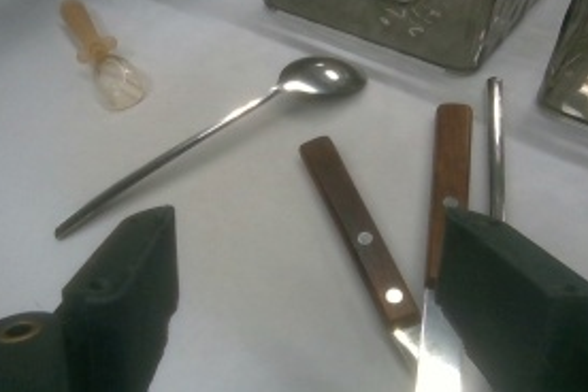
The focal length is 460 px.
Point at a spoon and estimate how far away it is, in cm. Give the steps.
Pixel: (118, 75)
Edge pixels: (84, 61), (115, 43)
Span in the image = sqrt((115 - 84)^2 + (61 - 43)^2) = 36 px
Physical span ≈ 2.4 cm
Distance = focal length * physical span / span in the image = 460 * 2.4 / 36 = 30.7 cm
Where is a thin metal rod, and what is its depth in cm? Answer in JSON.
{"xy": [88, 211], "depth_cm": 22.5}
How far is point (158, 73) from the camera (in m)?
0.289
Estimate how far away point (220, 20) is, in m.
0.312
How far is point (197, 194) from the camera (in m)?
0.225
